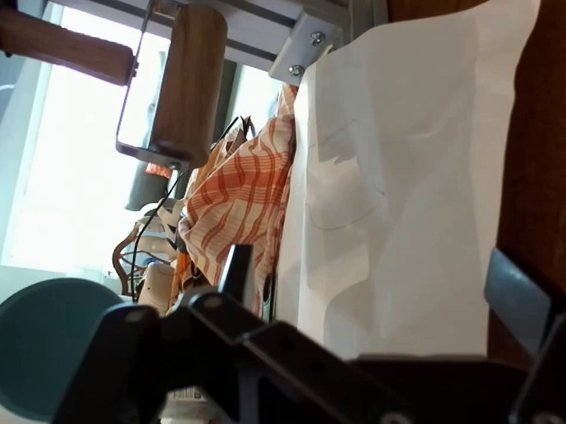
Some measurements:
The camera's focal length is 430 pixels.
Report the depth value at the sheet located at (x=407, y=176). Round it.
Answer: 25 cm
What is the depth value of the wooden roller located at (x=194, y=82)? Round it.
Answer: 29 cm
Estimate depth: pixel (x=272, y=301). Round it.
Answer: 43 cm
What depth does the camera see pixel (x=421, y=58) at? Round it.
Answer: 26 cm
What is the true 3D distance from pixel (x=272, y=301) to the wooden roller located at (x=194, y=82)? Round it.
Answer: 23 cm
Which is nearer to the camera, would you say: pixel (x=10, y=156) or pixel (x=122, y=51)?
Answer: pixel (x=122, y=51)
